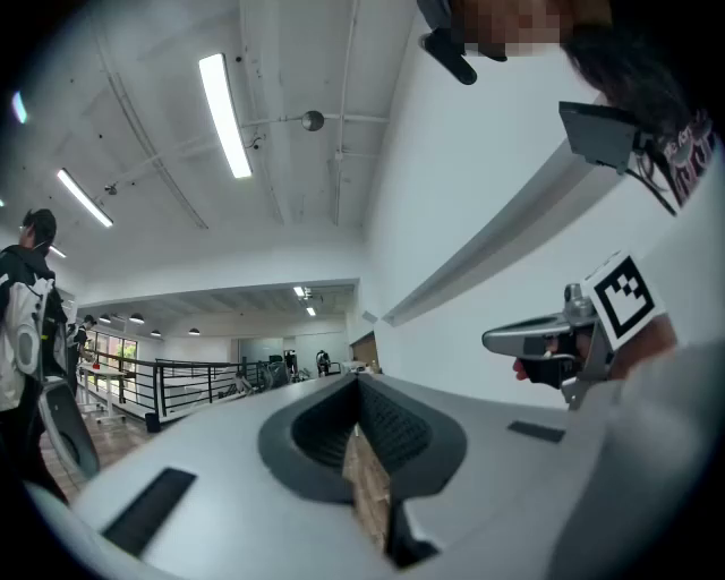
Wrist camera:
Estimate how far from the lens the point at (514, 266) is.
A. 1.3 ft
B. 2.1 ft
B
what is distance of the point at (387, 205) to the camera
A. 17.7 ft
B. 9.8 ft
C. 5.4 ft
C
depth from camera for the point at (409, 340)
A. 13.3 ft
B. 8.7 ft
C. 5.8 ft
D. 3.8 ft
C
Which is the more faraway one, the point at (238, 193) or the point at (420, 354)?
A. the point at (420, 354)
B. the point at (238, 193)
B
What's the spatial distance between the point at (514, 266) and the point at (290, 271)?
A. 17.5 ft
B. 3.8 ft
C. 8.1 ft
C
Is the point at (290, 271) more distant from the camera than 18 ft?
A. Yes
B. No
B
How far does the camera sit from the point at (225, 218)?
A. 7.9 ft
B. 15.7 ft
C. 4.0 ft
A
